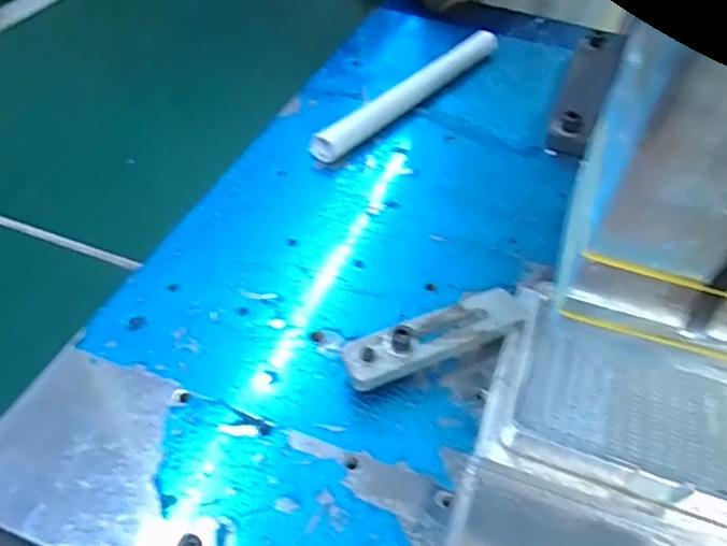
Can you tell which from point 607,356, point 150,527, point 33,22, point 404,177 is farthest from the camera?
point 33,22

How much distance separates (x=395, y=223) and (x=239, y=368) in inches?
7.50

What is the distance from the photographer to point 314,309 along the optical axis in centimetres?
46.9

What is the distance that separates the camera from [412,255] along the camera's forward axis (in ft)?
1.681

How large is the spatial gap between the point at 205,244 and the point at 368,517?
251 millimetres

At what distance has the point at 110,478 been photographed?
37.3cm

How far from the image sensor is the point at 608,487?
366 mm

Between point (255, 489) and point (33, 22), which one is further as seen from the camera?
point (33, 22)

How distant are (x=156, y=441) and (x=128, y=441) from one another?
0.017 metres

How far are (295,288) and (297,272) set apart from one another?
0.017m

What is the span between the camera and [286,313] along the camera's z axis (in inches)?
18.44

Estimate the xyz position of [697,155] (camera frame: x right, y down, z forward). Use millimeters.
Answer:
(116, -41, 219)

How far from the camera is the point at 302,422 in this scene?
402 mm

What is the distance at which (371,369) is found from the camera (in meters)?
0.405

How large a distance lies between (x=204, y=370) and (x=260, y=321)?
54 mm

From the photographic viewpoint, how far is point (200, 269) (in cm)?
48.8

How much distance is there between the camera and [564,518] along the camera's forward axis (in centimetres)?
37.2

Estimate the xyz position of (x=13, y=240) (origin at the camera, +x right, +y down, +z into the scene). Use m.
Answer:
(-0.448, -0.042, 0.807)

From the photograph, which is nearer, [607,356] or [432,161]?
[607,356]

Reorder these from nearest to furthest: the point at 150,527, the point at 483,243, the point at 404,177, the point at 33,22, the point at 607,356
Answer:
the point at 150,527
the point at 607,356
the point at 483,243
the point at 404,177
the point at 33,22

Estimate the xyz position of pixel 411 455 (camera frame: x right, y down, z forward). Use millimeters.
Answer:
(30, 113, 392)

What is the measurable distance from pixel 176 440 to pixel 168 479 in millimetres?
26
